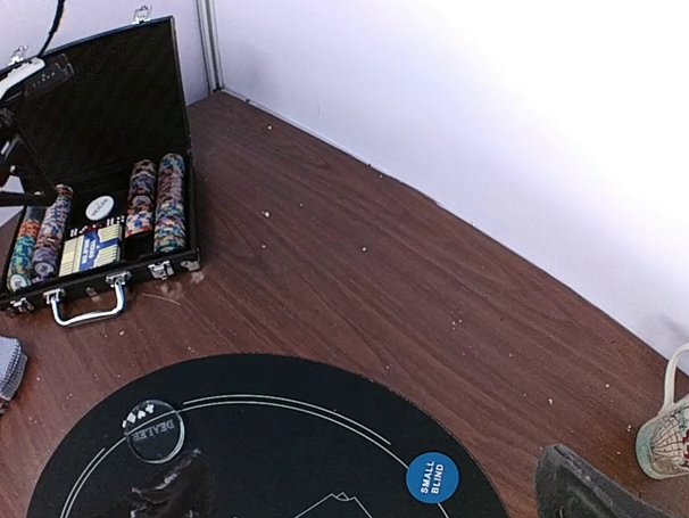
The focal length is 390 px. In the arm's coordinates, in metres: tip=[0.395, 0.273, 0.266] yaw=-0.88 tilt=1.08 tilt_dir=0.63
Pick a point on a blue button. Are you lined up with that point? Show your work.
Blue button: pixel (433, 475)
Where the gripper would land if lowered straight down: (346, 514)
Error right in the picture ≈ 0.078 m
Error up in the picture ≈ 0.034 m
Picture right, in the arm's axes = (cos(yaw), sin(yaw)) = (cos(-0.88), sin(-0.88)) = (0.637, -0.771)
Picture up, in the arm's axes = (-sin(yaw), cos(yaw)) = (0.771, 0.637)
Move = error right × picture right + error up × picture up = 0.078 × (0.637, -0.771) + 0.034 × (0.771, 0.637) = (0.076, -0.038) m
Goal = tip + move = (0.395, 0.273) + (0.076, -0.038) = (0.471, 0.235) m
Length of the move = √(0.076² + (-0.038)²) = 0.085 m
Lined up (within 0.02 m)? 0.085 ≥ 0.02, so no
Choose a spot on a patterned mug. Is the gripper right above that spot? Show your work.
Patterned mug: pixel (683, 441)
Where the gripper would land if lowered straight down: (346, 514)
Error right in the picture ≈ 0.318 m
Error up in the picture ≈ 0.014 m
Picture right, in the arm's axes = (cos(yaw), sin(yaw)) = (cos(-0.88), sin(-0.88)) = (0.637, -0.771)
Picture up, in the arm's axes = (-sin(yaw), cos(yaw)) = (0.771, 0.637)
Move = error right × picture right + error up × picture up = 0.318 × (0.637, -0.771) + 0.014 × (0.771, 0.637) = (0.213, -0.236) m
Goal = tip + move = (0.395, 0.273) + (0.213, -0.236) = (0.608, 0.037) m
Length of the move = √(0.213² + (-0.236)²) = 0.318 m
Lined up (within 0.02 m)? 0.318 ≥ 0.02, so no
